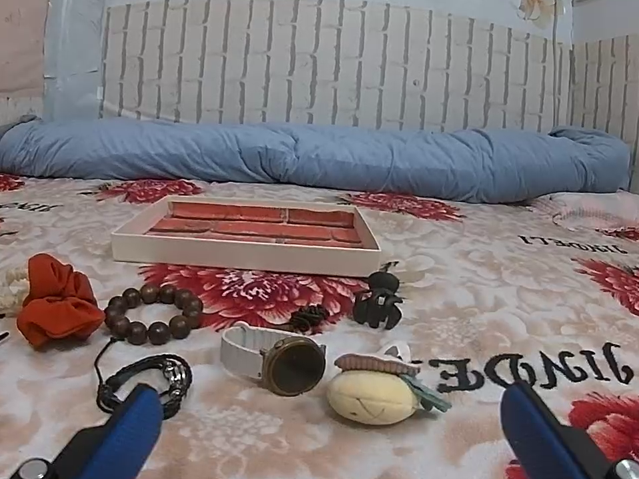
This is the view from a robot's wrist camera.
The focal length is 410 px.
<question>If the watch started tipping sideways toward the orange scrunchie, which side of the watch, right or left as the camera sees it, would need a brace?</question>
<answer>left</answer>
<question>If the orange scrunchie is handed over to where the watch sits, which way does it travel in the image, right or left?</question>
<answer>right</answer>
